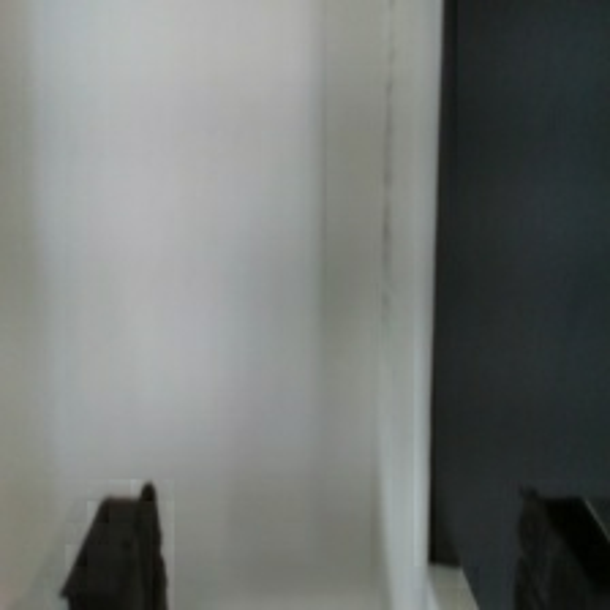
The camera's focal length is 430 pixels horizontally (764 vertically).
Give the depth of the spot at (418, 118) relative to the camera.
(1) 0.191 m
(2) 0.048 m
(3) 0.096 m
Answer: (1)
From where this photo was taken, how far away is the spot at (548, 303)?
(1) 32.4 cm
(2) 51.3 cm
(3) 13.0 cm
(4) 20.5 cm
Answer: (4)
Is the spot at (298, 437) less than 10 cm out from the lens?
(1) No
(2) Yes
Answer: (1)
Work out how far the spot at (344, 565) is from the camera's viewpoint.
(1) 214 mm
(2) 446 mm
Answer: (1)
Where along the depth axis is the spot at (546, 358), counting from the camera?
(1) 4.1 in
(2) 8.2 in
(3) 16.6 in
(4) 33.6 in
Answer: (2)
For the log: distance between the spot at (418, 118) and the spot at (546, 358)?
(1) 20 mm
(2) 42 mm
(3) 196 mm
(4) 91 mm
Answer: (4)
